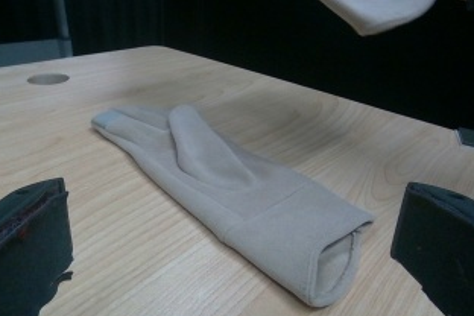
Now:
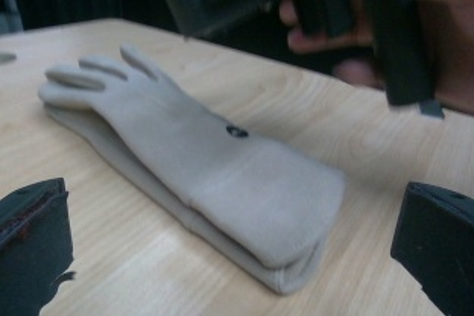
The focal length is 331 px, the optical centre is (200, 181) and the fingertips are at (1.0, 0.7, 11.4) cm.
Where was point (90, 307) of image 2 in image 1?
[127, 307]
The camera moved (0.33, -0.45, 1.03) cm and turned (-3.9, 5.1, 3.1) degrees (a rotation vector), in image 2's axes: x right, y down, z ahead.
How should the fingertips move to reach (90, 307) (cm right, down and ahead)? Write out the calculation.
Match in image 1: (127, 307)
Lens distortion: small
Without the rotation = (127, 307) rotated by (3.9, -5.1, -3.1) degrees = (104, 289)
Shift in y = 289 - 307 = -18 px
Pixels from centre = 289 - 181 = 108 px
Depth = (focal length × move down - pixels from centre × move ahead) / shift = (331 × (-0.45) - 108 × 1.03) / (-18) = (-148.95 - 111.24) / (-18) = -260.19 / (-18) = 14.5 cm
Right of the camera = (x - centre x) × depth / focal length = (90 - 200) × 14.5 / 331 = -4.8 cm
Down from the camera = (y - centre y) × depth / focal length = (307 - 181) × 14.5 / 331 = 5.5 cm
From the fingertips = (right, down, depth) - fingertips = (-4.8, 5.5, 14.5) - (1.0, 0.7, 11.4) = (-5.8, 4.8, 3.1) cm
Between the fingers? no
